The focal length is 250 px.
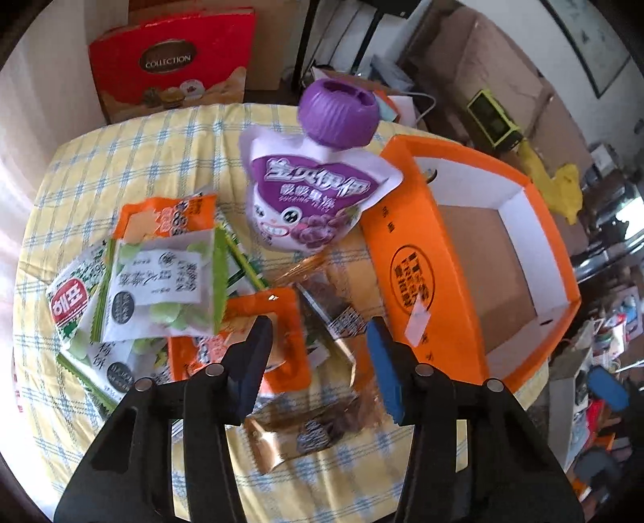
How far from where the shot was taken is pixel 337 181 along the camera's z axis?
0.380 feet

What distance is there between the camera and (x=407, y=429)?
0.143 m

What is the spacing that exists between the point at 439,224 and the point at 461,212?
0.544 ft

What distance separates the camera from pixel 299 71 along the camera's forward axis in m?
0.638

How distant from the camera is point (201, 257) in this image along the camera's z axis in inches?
4.80

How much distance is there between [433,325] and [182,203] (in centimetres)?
17.4

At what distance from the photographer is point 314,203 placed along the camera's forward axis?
0.132 m

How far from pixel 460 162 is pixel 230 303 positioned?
0.220 meters

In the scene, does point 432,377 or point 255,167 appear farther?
point 255,167

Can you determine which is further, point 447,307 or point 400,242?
point 400,242

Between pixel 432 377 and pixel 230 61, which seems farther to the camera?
pixel 230 61

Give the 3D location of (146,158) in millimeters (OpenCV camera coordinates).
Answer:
(-154, -89, 168)

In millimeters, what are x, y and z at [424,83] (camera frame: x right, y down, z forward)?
(353, -591, 628)

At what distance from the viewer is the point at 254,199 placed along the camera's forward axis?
133 mm

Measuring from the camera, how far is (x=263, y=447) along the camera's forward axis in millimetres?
108

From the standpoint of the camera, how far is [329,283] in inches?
6.28

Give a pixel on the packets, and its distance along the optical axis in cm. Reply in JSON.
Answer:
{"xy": [169, 281], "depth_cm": 10.6}

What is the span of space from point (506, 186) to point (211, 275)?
328 mm
